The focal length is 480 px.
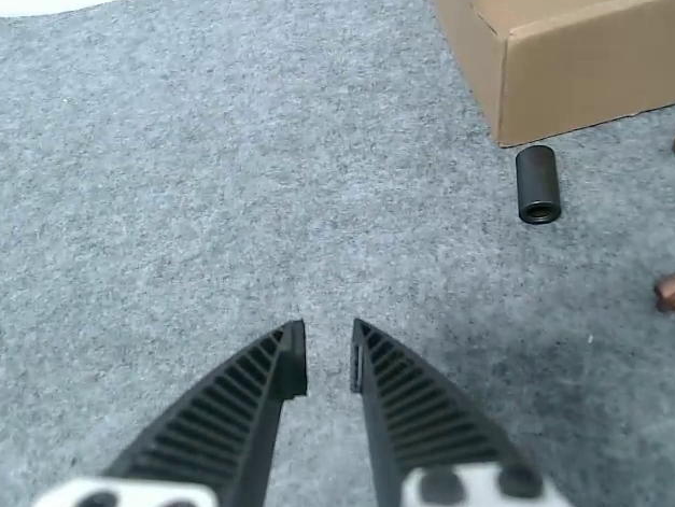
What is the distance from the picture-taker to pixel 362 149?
284mm

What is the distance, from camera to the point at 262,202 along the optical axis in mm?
279

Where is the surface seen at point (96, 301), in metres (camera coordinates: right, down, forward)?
(-0.133, 0.027, 0.269)

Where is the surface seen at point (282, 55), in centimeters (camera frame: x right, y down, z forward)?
(-3.9, -14.2, 35.0)

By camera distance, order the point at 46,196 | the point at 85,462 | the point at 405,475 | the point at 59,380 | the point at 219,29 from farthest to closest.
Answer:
the point at 219,29 → the point at 46,196 → the point at 59,380 → the point at 85,462 → the point at 405,475

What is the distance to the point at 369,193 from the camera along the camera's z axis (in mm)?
265

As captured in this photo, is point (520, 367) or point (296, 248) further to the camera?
point (296, 248)

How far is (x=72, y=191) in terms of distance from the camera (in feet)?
1.063

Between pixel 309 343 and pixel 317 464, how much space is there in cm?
5.2

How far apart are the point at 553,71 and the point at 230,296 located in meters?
0.187

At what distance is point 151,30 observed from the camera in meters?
0.414

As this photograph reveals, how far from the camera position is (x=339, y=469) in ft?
0.641

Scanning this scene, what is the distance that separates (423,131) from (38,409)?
0.250 m

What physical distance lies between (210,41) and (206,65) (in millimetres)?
30

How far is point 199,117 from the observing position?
0.334m

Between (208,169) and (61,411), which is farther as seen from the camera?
(208,169)

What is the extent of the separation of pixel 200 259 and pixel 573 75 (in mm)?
206

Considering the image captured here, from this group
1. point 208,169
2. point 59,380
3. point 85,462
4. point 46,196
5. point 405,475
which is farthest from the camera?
point 46,196

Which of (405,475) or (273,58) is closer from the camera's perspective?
(405,475)

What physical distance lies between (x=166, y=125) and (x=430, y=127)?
18.3 centimetres

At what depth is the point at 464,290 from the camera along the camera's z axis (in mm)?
223

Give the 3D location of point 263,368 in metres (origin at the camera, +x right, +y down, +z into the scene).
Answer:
(-0.017, 0.027, 0.114)

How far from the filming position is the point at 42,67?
0.425 m
